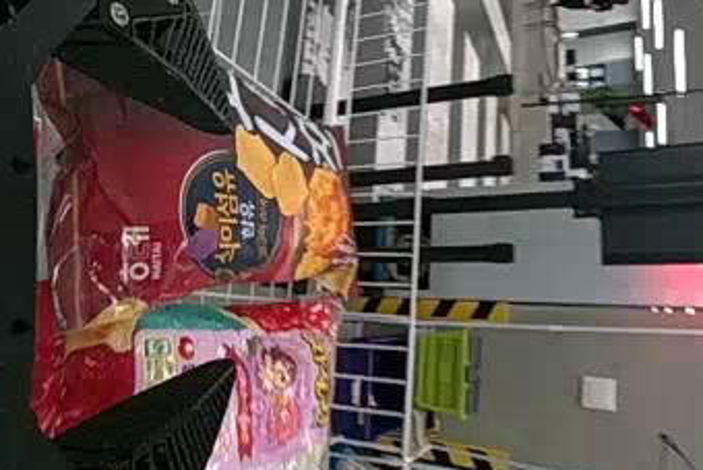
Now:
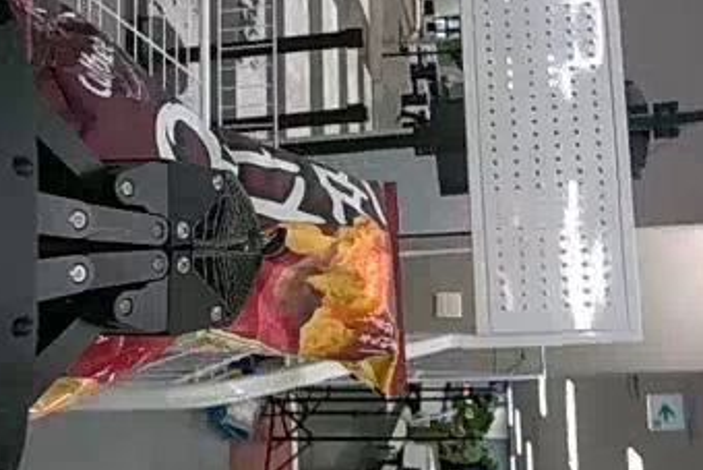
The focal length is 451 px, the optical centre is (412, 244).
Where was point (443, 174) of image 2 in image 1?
[608, 241]
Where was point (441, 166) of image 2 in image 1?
[606, 232]
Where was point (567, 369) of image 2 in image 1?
out of view
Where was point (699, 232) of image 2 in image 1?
out of view
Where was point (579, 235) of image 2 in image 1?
out of view
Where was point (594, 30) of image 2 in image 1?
out of view
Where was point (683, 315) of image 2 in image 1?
out of view
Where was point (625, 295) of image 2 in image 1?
out of view
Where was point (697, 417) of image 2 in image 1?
out of view
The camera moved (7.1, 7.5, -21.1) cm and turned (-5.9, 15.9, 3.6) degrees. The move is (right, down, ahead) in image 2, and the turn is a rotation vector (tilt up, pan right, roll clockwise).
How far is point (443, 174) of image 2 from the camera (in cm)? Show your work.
Same point in image 1: (608, 241)
Lens distortion: small
Without the rotation = (608, 241) rotated by (5.9, -15.9, -3.6) degrees = (471, 188)
Parallax in x = 471 − 443 = 28 px
Pixels from centre = 471 − 412 = 59 px
Depth = (focal length × move right − pixels from centre × move ahead) ÷ parallax = (451 × 7.1 − 59 × (-21.1)) ÷ 28 = (3202.1 − (-1244.9)) ÷ 28 = 4447 ÷ 28 = 158.8 cm
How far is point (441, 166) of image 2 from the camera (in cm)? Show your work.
Same point in image 1: (606, 232)
Lens distortion: small
Without the rotation = (606, 232) rotated by (5.9, -15.9, -3.6) degrees = (469, 180)
Parallax in x = 469 − 441 = 28 px
Pixels from centre = 469 − 412 = 57 px
Depth = (focal length × move right − pixels from centre × move ahead) ÷ parallax = (451 × 7.1 − 57 × (-21.1)) ÷ 28 = (3202.1 − (-1202.7)) ÷ 28 = 4404.8 ÷ 28 = 157.3 cm
